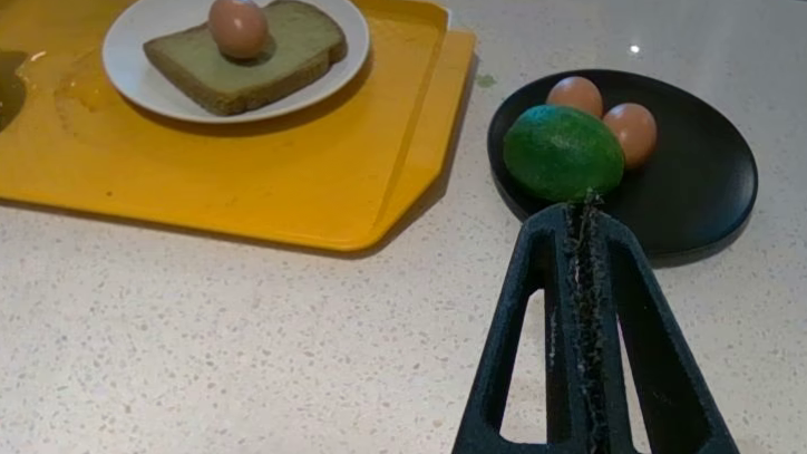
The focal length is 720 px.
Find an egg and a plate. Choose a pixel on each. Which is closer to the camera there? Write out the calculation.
Egg: at (236, 17), depth ~ 53.0 cm
Plate: at (172, 8), depth ~ 59.1 cm
Compare the depths: 53.0 < 59.1
Closer: egg
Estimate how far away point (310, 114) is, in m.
0.552
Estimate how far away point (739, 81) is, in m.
0.632
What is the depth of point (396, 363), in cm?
42.2
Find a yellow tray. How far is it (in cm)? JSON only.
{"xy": [305, 179], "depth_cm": 50.8}
